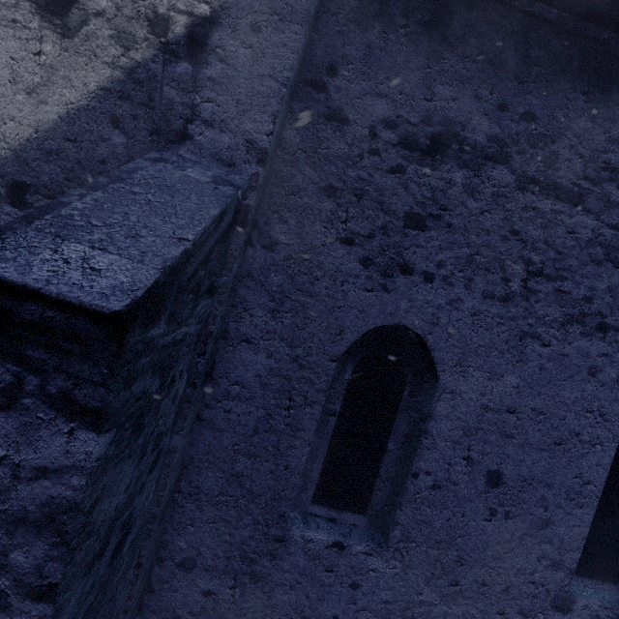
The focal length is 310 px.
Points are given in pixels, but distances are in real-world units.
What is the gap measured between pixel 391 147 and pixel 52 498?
3241 millimetres

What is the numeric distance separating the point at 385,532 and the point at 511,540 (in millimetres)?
1228

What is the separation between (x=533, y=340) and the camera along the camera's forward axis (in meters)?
2.95

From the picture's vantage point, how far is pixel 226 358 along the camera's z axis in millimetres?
2811

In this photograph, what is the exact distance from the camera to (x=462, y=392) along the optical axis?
9.63ft

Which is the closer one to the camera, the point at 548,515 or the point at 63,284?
the point at 63,284

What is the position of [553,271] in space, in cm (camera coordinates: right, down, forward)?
(231, -36, 292)

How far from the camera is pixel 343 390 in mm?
3084

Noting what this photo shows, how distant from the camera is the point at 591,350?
2.98 metres

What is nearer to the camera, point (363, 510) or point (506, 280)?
point (506, 280)

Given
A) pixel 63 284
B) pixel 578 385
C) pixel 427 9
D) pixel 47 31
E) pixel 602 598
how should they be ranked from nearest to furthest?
1. pixel 63 284
2. pixel 47 31
3. pixel 427 9
4. pixel 578 385
5. pixel 602 598

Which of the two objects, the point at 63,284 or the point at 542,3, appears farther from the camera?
the point at 542,3

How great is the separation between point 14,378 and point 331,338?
6.97ft

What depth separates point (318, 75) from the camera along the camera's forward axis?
273 centimetres

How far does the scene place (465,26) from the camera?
9.08 feet

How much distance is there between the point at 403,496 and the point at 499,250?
8.21 feet

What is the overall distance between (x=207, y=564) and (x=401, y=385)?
2494 mm

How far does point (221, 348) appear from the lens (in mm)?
2803

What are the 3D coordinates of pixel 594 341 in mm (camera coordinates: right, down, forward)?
(2739, 312, 2977)

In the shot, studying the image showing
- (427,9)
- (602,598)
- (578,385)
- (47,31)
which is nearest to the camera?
(47,31)

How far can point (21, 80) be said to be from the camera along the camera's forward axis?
2275 millimetres

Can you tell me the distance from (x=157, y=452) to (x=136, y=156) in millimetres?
2172

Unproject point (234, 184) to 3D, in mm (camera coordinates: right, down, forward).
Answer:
(-527, -881, 2176)
